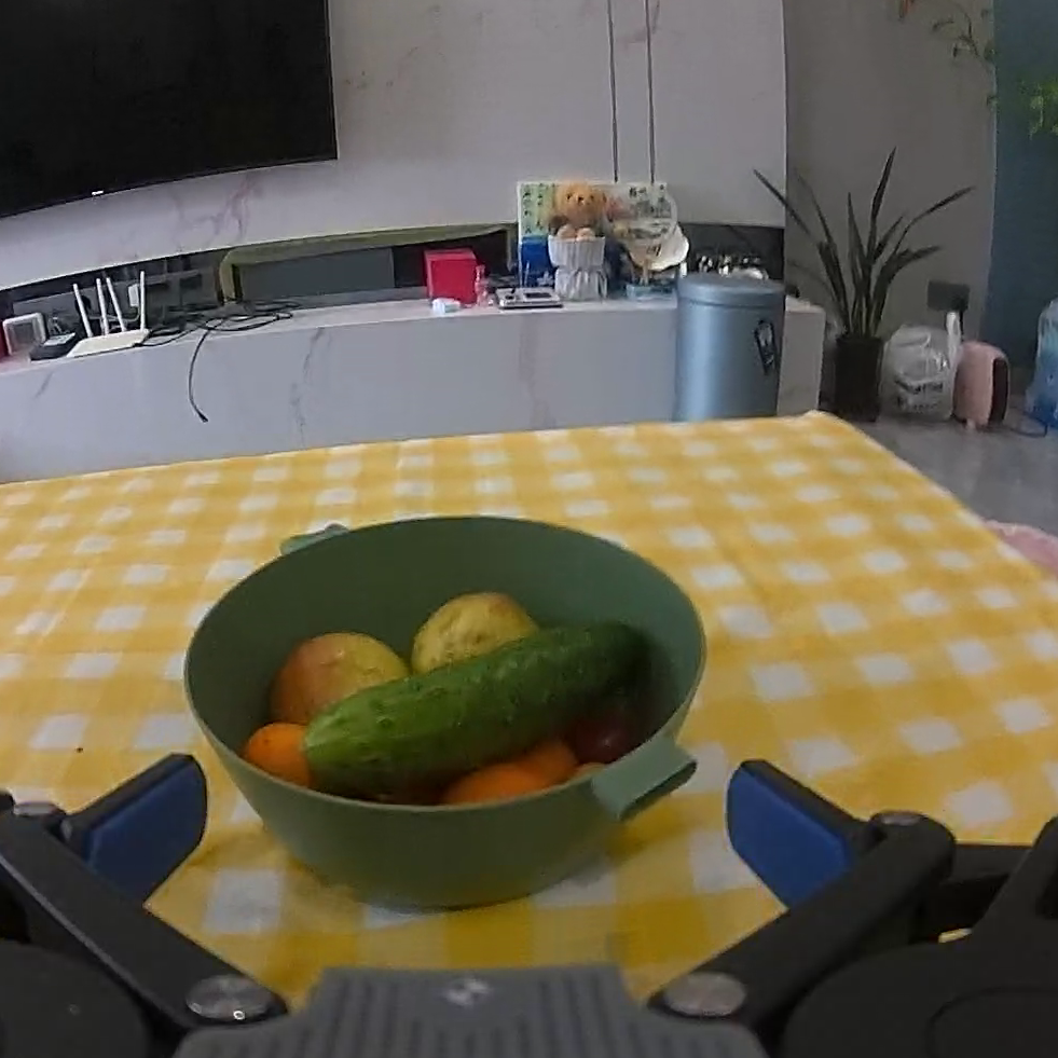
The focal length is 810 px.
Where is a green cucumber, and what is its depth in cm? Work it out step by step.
Position in the image: (470, 708)
Endpoints: (462, 661), (495, 760)
Size in pixels = sqrt((495 - 462)^2 + (760 - 661)^2) = 104 px
True size: about 3.5 cm
Depth = focal length * true size / size in pixels = 810 * 3.5 / 104 = 27.3 cm
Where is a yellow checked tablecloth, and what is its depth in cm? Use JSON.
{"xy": [859, 603], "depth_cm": 44.3}
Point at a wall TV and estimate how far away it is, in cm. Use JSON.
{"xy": [109, 64], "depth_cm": 150.8}
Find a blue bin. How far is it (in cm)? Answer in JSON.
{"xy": [729, 346], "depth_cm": 161.7}
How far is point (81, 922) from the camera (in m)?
0.063
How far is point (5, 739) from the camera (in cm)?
36.6
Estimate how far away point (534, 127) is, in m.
1.790
